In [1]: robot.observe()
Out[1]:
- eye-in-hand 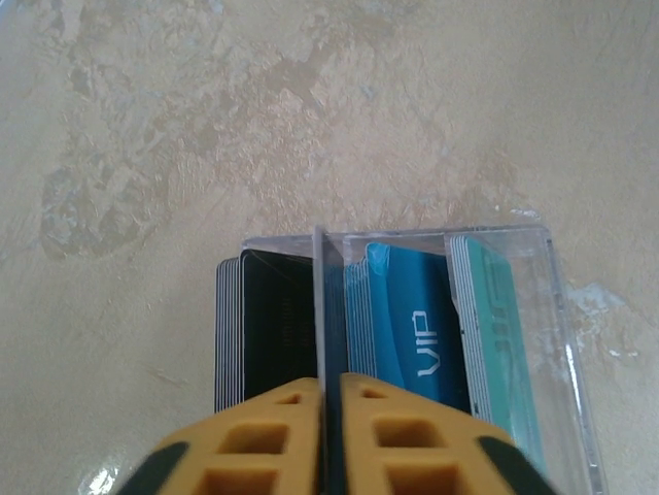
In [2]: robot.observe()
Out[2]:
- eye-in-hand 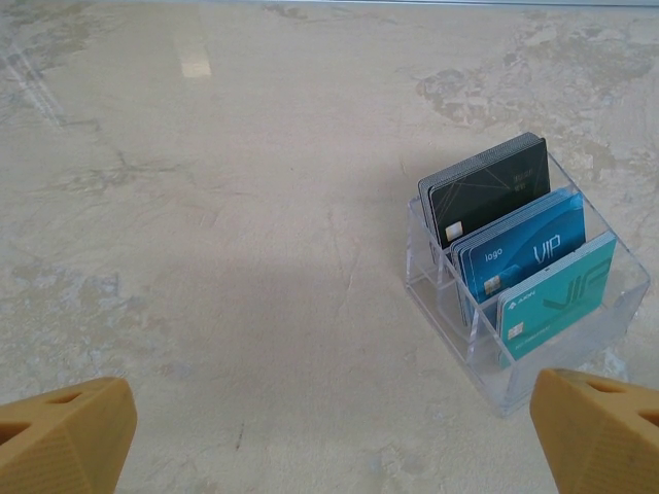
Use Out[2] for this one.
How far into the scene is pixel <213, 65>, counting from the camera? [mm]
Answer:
387 millimeters
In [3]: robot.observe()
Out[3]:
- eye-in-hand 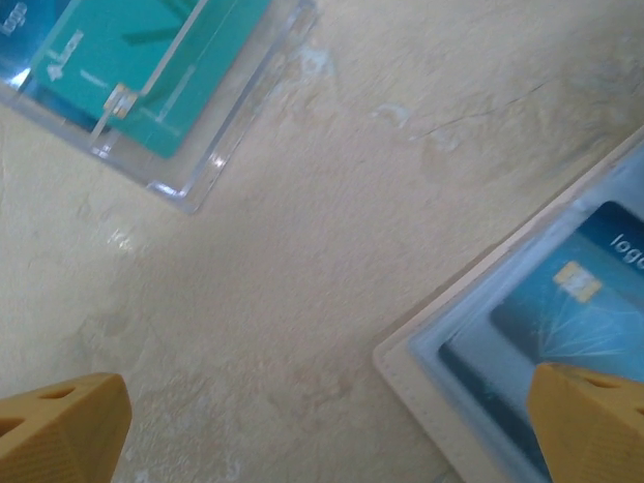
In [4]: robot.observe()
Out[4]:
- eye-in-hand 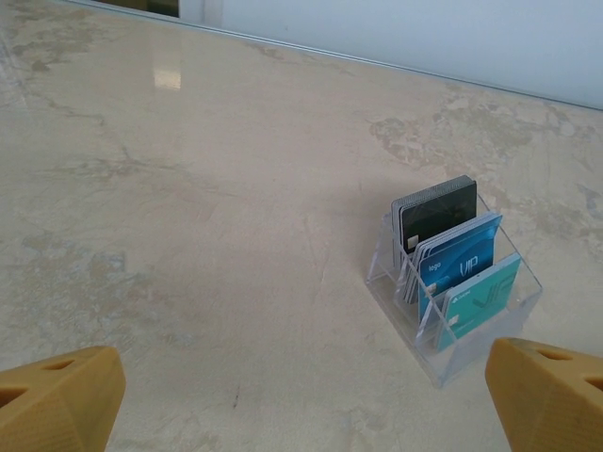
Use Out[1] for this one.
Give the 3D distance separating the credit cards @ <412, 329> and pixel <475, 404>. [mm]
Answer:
28 millimeters
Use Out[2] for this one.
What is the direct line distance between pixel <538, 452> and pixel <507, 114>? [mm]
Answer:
274 millimeters
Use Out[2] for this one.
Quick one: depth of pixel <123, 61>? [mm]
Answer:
389 millimeters
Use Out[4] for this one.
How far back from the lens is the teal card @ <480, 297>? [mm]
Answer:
275 millimeters
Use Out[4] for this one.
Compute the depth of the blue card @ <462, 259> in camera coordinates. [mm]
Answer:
275 millimeters
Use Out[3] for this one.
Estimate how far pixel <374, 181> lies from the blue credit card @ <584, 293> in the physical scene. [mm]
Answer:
78 millimeters
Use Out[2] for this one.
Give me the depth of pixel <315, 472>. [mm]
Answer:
209 millimeters
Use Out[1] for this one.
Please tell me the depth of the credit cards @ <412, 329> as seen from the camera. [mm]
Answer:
129 millimeters
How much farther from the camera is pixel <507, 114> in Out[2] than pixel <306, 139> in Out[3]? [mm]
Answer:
194 millimeters
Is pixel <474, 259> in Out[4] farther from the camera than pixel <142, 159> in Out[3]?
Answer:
yes
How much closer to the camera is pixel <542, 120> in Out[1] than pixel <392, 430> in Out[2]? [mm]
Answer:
31 millimeters
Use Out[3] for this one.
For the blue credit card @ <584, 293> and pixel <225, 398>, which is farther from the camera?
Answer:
pixel <225, 398>
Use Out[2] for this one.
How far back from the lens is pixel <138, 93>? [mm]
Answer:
364 millimeters
